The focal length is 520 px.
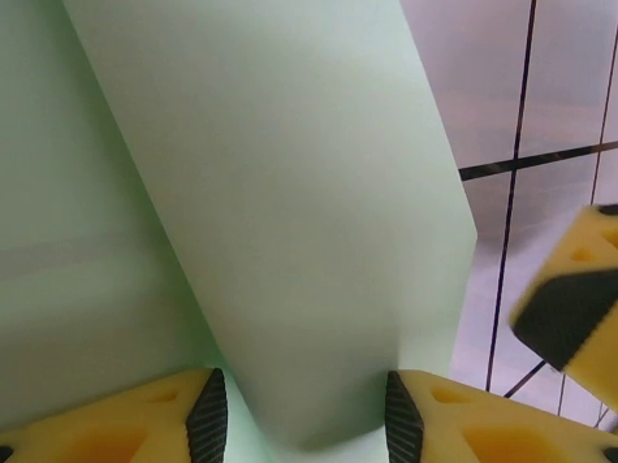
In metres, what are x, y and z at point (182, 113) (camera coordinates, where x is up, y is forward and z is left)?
(0.016, 0.070, 0.018)

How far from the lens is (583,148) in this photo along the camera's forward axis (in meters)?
0.231

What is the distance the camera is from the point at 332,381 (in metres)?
0.098

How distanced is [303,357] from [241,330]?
13 millimetres

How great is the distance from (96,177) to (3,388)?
3.2 cm

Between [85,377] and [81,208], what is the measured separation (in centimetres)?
2.7

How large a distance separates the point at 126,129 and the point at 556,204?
0.646 ft

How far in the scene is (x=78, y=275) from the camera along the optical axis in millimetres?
75

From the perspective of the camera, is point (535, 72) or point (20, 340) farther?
point (535, 72)

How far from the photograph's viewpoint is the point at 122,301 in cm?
8.1

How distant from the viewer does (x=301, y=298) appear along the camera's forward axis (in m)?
0.087

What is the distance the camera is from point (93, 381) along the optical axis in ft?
0.264

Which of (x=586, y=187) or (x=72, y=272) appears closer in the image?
(x=72, y=272)

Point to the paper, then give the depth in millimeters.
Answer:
(211, 151), 73 millimeters

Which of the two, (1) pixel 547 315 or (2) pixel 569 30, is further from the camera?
(2) pixel 569 30

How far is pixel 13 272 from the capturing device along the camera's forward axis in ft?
0.224

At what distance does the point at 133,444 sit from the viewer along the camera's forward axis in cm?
7.1

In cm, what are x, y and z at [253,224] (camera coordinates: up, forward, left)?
(0.1, 7.9, 0.9)
